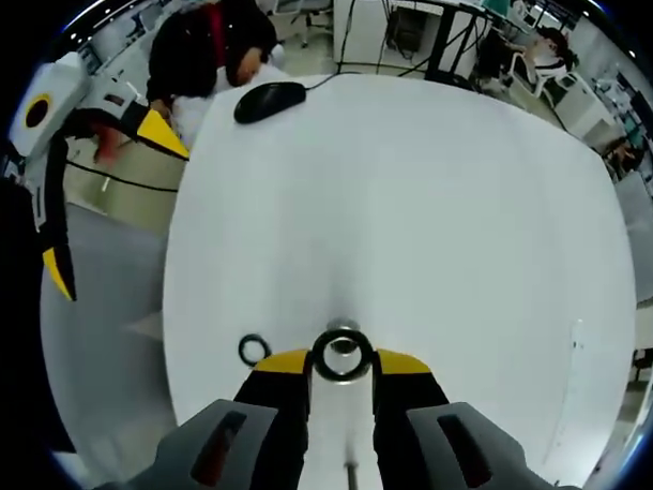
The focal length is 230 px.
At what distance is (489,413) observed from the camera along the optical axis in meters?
0.158

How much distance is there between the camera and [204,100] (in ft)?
1.965

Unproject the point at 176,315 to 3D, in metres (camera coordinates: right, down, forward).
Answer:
(-0.174, 0.079, 0.211)

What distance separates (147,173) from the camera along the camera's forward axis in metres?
1.077

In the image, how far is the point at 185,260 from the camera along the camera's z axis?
22.9 cm

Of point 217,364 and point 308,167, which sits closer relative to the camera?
point 217,364

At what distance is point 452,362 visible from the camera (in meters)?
0.183

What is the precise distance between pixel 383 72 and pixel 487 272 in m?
1.739

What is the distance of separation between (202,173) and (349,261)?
0.731ft

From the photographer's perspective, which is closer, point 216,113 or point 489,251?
point 489,251

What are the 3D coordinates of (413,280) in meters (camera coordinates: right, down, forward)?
(0.086, 0.034, 0.211)

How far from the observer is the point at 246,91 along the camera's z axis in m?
0.309

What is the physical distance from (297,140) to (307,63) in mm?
1912

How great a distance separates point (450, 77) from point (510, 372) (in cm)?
150.8

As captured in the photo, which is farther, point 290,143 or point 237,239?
point 290,143

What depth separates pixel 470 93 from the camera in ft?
0.967

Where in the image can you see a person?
(213,39)

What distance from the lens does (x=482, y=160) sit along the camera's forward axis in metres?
0.249

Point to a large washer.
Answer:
(343, 355)
